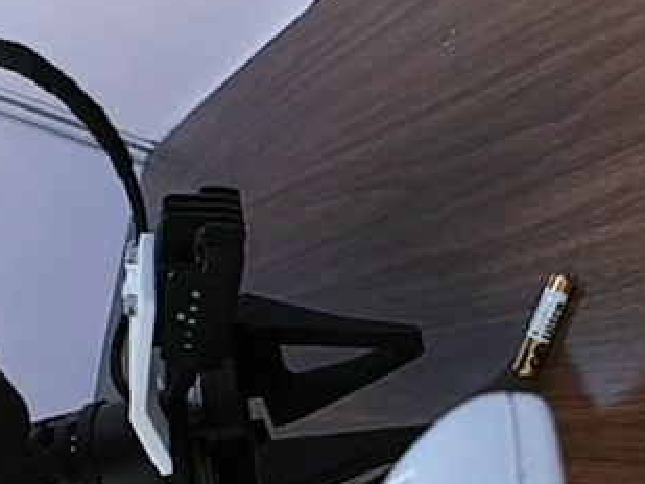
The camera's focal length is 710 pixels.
Of the two, the spot at pixel column 418, row 274 and the spot at pixel column 184, row 124, which is closest to the camera?
the spot at pixel column 418, row 274
Say which is nearer to the lens: the spot at pixel column 209, row 297 or the spot at pixel column 276, row 157.
the spot at pixel column 209, row 297
Find the distance between the spot at pixel column 186, row 222 and the spot at pixel column 276, row 157.
~39.3 cm
Is the spot at pixel column 291, row 476 nearer the camera than the spot at pixel column 581, row 368, or is it the reverse?
the spot at pixel column 291, row 476
Depth to the spot at pixel column 186, row 222, please.
~19.7 cm
Any idea how far the spot at pixel column 291, row 476 is from the spot at pixel column 209, row 297?
~6.8 cm
